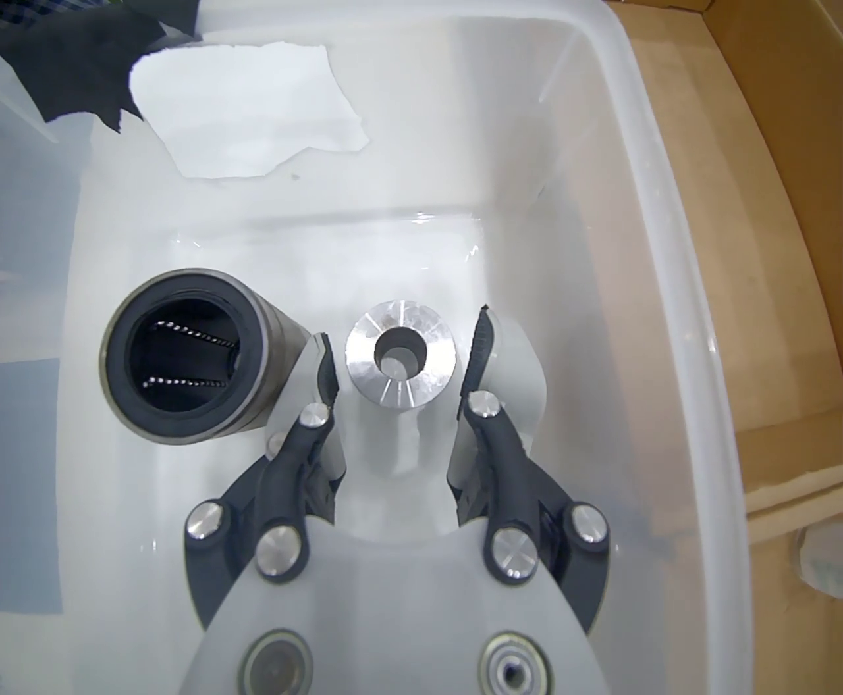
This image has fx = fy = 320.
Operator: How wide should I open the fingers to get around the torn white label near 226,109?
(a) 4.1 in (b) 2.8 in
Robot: (b) 2.8 in
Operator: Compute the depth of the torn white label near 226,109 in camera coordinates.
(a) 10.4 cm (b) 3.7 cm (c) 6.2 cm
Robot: (a) 10.4 cm
